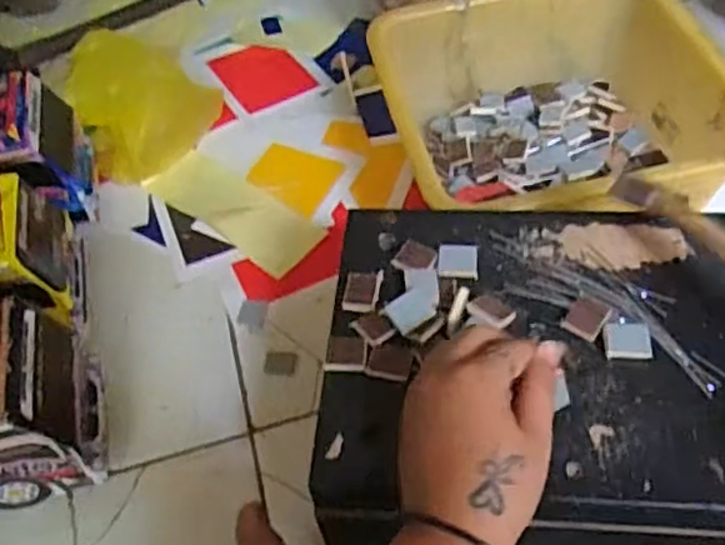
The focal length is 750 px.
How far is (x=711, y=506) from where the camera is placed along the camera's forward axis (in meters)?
0.38

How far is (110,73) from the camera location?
0.69m

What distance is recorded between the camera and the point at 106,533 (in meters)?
0.54

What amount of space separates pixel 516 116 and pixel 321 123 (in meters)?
0.20

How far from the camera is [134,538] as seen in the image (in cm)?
53.4

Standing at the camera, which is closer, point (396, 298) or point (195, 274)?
point (396, 298)

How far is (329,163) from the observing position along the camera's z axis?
73.8 cm

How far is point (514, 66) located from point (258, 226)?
0.30 meters

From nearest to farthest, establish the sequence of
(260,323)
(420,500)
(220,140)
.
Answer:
1. (420,500)
2. (260,323)
3. (220,140)

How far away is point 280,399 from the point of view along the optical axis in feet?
1.93

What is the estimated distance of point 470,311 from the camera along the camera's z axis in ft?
1.49

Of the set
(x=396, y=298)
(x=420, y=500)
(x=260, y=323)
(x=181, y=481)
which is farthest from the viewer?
(x=260, y=323)

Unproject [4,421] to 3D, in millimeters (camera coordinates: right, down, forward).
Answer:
(-218, 91, 456)

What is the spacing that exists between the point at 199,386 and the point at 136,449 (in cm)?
6.6

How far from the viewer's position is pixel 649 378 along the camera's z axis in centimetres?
42.3

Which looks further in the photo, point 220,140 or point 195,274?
point 220,140

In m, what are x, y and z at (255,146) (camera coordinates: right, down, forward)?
(-0.109, -0.128, 0.766)

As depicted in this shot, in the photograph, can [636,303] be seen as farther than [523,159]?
No

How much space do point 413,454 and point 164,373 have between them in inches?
12.32

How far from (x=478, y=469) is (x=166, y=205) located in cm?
49.1

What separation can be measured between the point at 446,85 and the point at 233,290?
29.4cm

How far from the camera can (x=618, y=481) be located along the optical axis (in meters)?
0.39

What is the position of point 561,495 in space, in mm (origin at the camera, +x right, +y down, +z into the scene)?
(103, 116, 388)
